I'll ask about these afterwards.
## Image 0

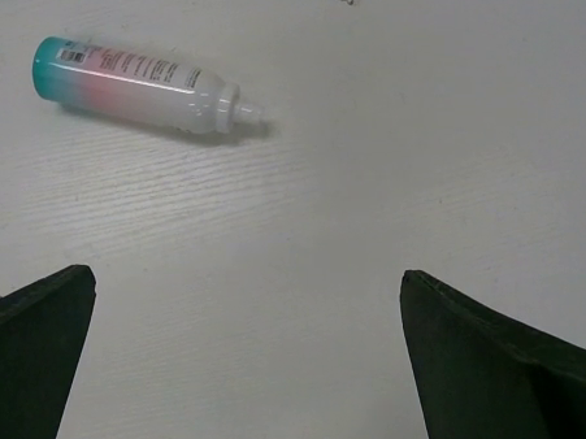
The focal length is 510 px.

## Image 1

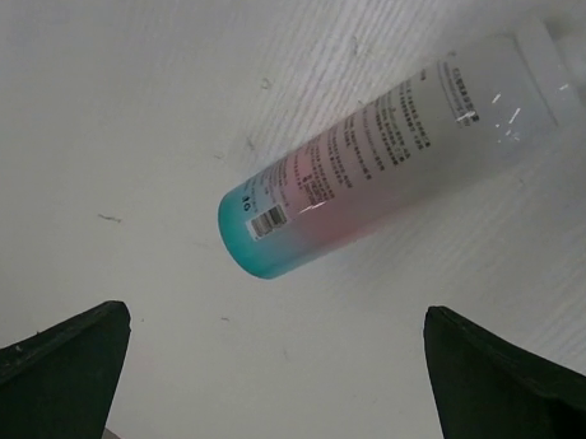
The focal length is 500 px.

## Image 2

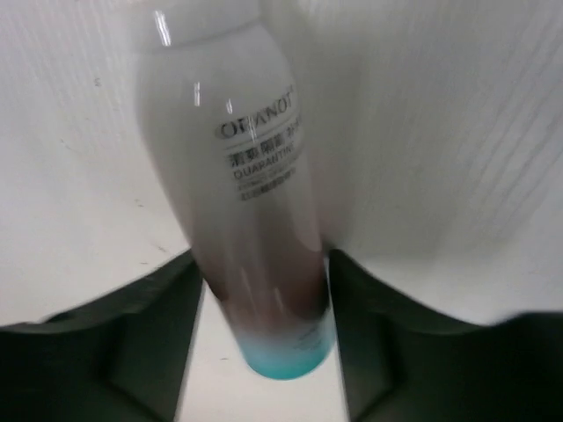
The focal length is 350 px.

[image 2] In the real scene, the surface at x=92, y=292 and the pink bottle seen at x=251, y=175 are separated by 0.189 metres, point to point.
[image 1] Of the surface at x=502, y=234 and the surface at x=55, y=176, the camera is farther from the surface at x=55, y=176.
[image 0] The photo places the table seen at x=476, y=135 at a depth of 0.368 metres.
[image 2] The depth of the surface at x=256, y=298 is 0.122 metres.
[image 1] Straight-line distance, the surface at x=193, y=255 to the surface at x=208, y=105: 0.086 metres.
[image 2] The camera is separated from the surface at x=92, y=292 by 0.231 metres.
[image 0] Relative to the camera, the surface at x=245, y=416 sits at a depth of 0.340 metres.
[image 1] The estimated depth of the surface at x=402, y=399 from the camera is 0.261 metres.
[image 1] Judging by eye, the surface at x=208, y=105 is 0.241 metres from the camera.
